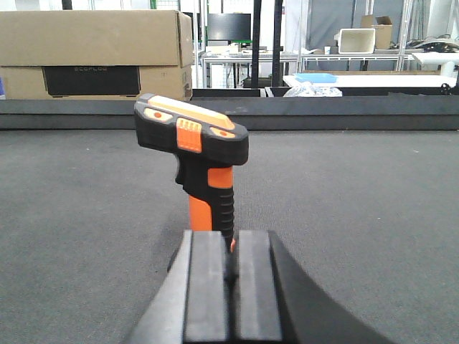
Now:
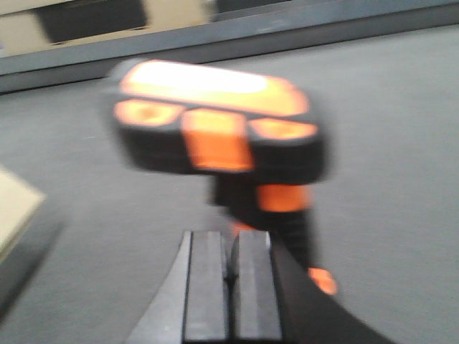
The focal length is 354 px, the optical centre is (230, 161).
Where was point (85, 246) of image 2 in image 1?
[64, 234]
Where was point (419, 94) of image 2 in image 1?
[333, 170]
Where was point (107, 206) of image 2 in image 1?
[83, 213]
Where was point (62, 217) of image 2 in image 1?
[45, 216]
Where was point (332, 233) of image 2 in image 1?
hidden
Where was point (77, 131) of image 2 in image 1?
[62, 163]
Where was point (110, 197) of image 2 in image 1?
[87, 208]
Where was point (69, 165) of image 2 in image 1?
[52, 185]
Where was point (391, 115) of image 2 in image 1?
[310, 180]
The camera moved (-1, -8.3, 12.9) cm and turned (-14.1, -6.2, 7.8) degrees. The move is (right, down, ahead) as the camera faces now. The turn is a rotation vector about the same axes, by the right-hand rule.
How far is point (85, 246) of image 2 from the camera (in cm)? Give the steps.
In image 1: (64, 234)
Lens distortion: small
With the camera's turn undone = (64, 234) rotated by (14.1, 6.2, -7.8) degrees = (117, 163)
Parallax in y = 163 - 246 = -83 px
Pixels from centre = 163 - 161 = 2 px
Depth = (focal length * move down - pixels from centre * move ahead) / parallax = (354 * (-8.3) - 2 * 12.9) / (-83) = (-2938.2 - 25.8) / (-83) = -2964 / (-83) = 35.7 cm
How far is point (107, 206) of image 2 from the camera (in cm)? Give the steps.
In image 1: (83, 213)
Lens distortion: small
With the camera's turn undone = (83, 213) rotated by (14.1, 6.2, -7.8) degrees = (130, 141)
Parallax in y = 141 - 206 = -65 px
Pixels from centre = 141 - 161 = -20 px
Depth = (focal length * move down - pixels from centre * move ahead) / parallax = (354 * (-8.3) - (-20) * 12.9) / (-65) = (-2938.2 - (-258)) / (-65) = -2680.2 / (-65) = 41.2 cm
